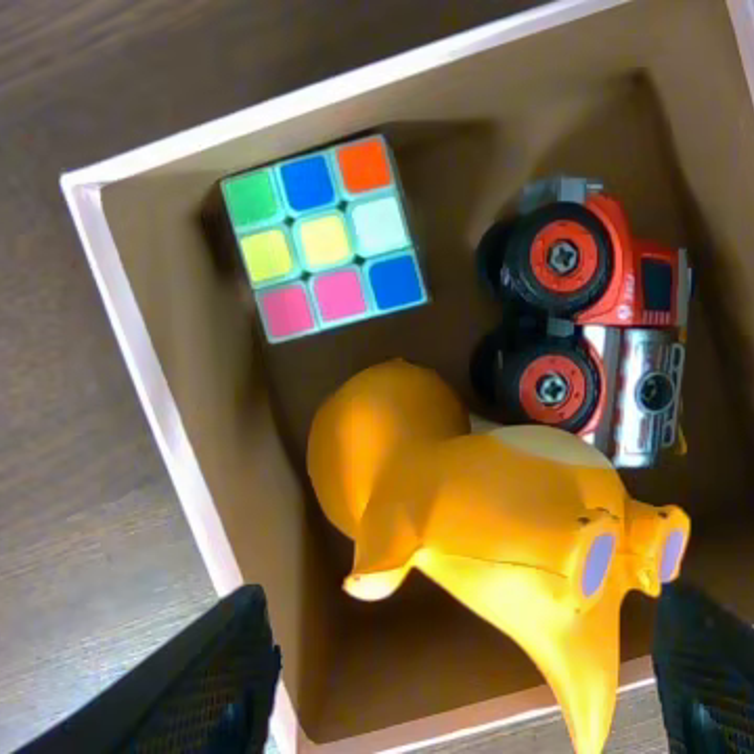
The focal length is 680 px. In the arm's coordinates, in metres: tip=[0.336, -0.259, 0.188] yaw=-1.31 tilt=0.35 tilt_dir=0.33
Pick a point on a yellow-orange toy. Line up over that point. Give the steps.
Yellow-orange toy: pixel (499, 509)
Going straight down, the gripper lands at: (479, 445)
Offset right in the picture ≈ 0.007 m
Offset up in the picture ≈ -0.016 m
Picture right, in the arm's axes = (cos(yaw), sin(yaw)) = (cos(-1.31), sin(-1.31)) = (0.258, -0.966)
Picture up, in the arm's axes = (-sin(yaw), cos(yaw)) = (0.966, 0.258)
Move = offset right · picture right + offset up · picture up = 0.007 · (0.258, -0.966) + (-0.016) · (0.966, 0.258) = (-0.014, -0.011) m
New position = tip + move = (0.336, -0.259) + (-0.014, -0.011) = (0.322, -0.270) m
Distance to move = √((-0.014)² + (-0.011)²) = 0.018 m
Lined up to begin with (within 0.02 m)? 0.018 < 0.02, so yes
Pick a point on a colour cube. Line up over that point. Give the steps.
Colour cube: pixel (317, 220)
Going straight down, the gripper lands at: (479, 445)
Offset right in the picture ≈ -0.054 m
Offset up in the picture ≈ 0.071 m
Picture right, in the arm's axes = (cos(yaw), sin(yaw)) = (cos(-1.31), sin(-1.31)) = (0.258, -0.966)
Picture up, in the arm's axes = (-sin(yaw), cos(yaw)) = (0.966, 0.258)
Move = offset right · picture right + offset up · picture up = -0.054 · (0.258, -0.966) + 0.071 · (0.966, 0.258) = (0.055, 0.070) m
New position = tip + move = (0.336, -0.259) + (0.055, 0.070) = (0.391, -0.189) m
Distance to move = √(0.055² + 0.070²) = 0.089 m
Lined up to begin with (within 0.02 m)? 0.089 ≥ 0.02, so no
